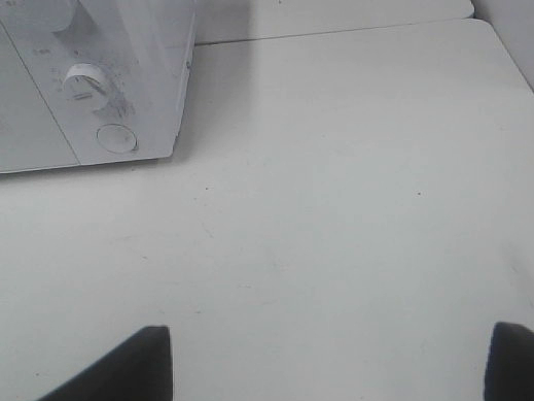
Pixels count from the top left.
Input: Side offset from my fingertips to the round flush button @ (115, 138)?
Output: left 0.196 m
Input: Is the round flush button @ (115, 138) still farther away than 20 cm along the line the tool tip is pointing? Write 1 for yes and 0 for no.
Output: 1
